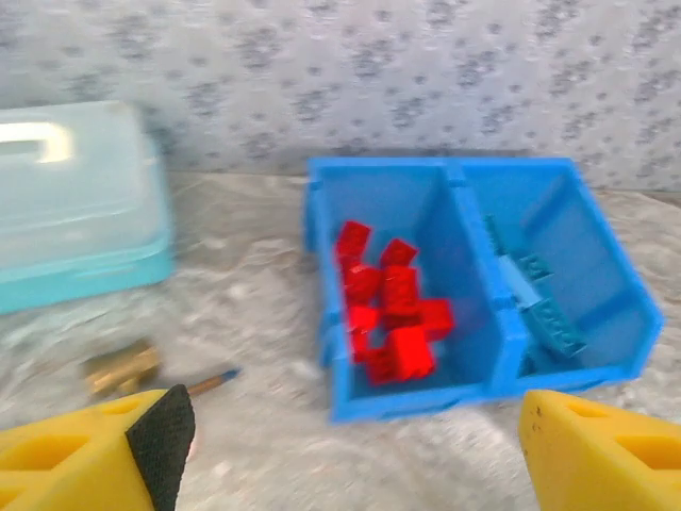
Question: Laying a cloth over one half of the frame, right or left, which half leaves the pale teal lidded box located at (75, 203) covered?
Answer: left

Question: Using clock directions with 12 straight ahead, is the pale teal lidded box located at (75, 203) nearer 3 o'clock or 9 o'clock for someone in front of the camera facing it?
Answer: 3 o'clock

